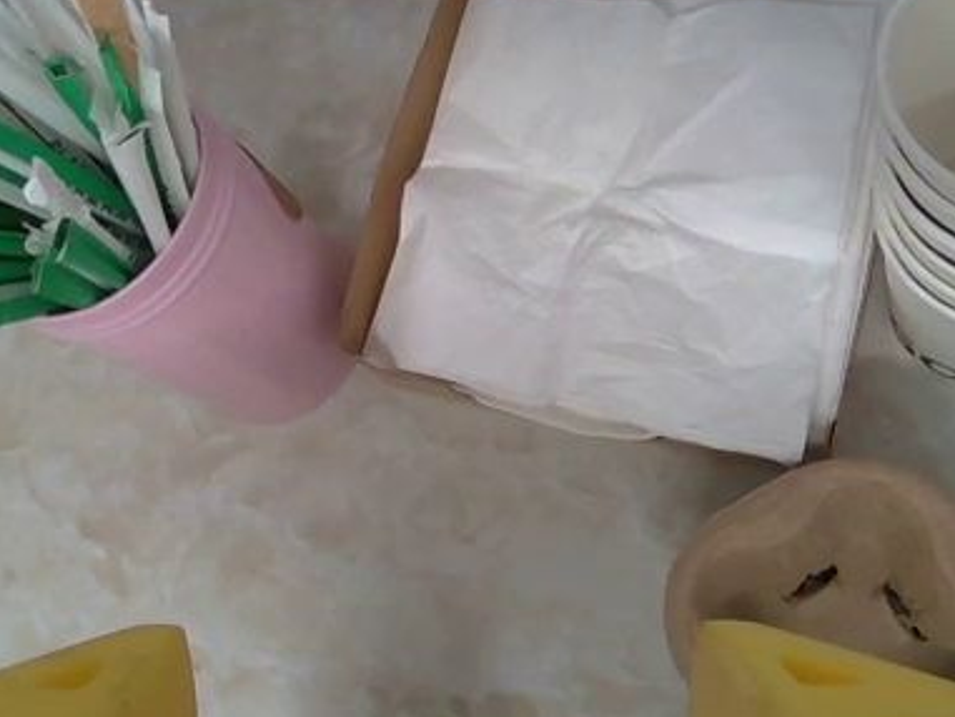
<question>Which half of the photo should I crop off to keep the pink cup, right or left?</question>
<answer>right</answer>
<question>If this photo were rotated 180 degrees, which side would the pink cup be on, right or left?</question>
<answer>right</answer>
